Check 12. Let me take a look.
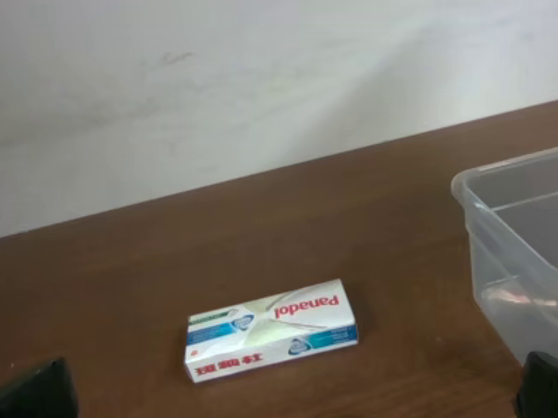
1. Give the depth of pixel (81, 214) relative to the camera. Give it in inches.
25.7 in
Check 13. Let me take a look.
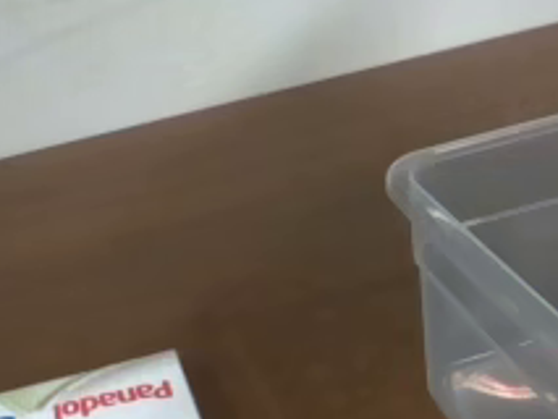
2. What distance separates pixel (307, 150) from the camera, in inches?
22.3 in
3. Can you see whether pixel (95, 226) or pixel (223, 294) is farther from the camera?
pixel (95, 226)
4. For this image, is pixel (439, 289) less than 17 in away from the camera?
yes
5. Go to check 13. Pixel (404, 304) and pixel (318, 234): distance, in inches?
3.1 in
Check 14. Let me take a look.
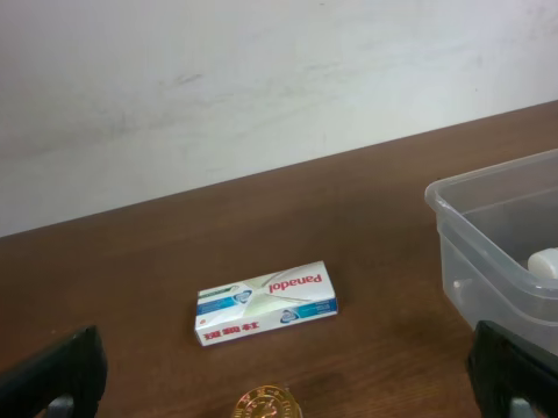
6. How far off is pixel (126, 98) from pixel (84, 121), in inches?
3.0 in
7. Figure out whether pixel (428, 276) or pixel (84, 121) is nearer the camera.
pixel (428, 276)
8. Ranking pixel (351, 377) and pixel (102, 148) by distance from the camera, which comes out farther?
pixel (102, 148)
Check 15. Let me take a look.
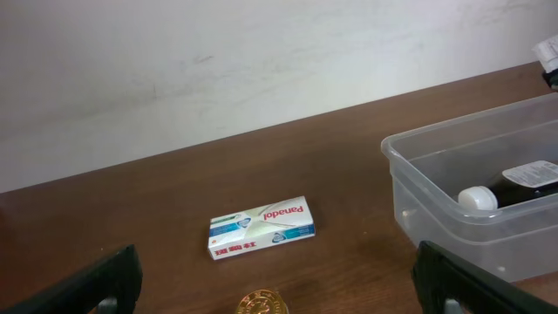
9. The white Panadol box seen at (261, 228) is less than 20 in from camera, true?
yes
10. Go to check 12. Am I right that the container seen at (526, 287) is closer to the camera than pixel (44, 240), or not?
yes
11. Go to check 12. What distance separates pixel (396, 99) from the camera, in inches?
24.2 in
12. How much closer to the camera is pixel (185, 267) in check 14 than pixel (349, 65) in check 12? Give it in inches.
5.6 in
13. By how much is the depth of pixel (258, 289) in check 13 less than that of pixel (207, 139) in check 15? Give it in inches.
8.0 in
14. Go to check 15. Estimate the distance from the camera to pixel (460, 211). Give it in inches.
8.1 in
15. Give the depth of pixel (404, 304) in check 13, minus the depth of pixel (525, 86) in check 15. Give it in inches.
-5.4 in
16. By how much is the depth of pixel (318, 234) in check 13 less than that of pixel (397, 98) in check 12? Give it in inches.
5.5 in
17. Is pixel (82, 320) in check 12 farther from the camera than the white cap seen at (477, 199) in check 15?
yes
